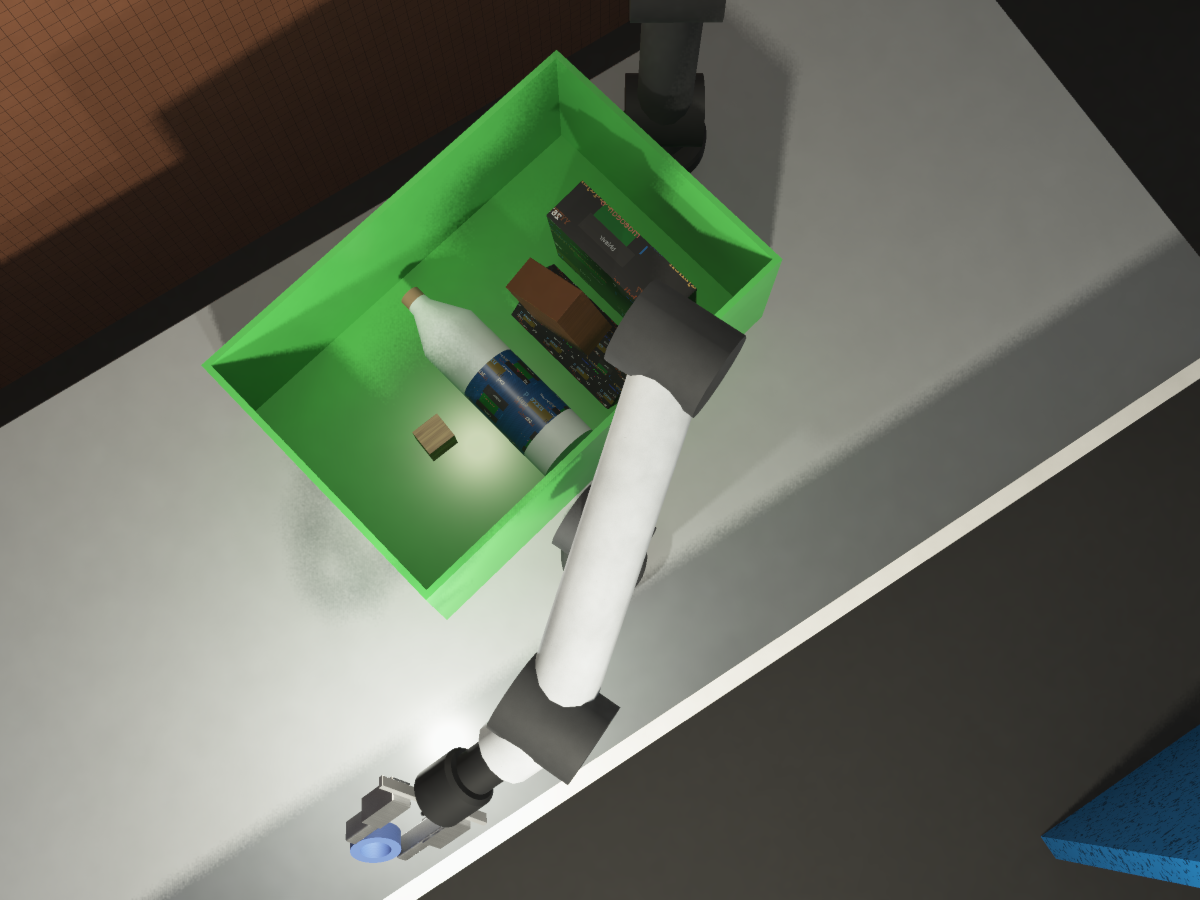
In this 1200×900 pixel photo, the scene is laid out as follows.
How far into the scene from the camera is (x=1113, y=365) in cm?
186.8

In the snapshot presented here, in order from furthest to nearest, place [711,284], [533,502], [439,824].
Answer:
[711,284] > [533,502] > [439,824]

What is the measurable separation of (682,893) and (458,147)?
1330mm

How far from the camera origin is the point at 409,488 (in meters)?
1.827

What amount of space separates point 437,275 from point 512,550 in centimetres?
41.2

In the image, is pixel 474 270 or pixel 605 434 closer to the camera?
pixel 605 434

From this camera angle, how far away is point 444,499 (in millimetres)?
1824

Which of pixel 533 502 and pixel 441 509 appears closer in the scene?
pixel 533 502

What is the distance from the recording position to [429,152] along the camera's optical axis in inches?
103.52

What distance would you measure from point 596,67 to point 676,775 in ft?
4.475

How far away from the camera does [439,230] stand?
73.49 inches

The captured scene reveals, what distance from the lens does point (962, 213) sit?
1920 mm

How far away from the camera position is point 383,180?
103.00 inches

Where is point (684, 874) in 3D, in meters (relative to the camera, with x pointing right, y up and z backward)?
(0.145, -0.728, -2.324)

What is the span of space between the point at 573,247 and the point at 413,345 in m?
0.275

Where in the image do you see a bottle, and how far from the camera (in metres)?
(496, 381), 1.770 metres

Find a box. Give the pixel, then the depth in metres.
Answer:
[559, 306], 1.672 metres

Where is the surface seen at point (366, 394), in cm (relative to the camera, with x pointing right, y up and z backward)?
(-32.0, 7.6, -185.7)

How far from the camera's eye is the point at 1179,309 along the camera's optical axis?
1.887 metres
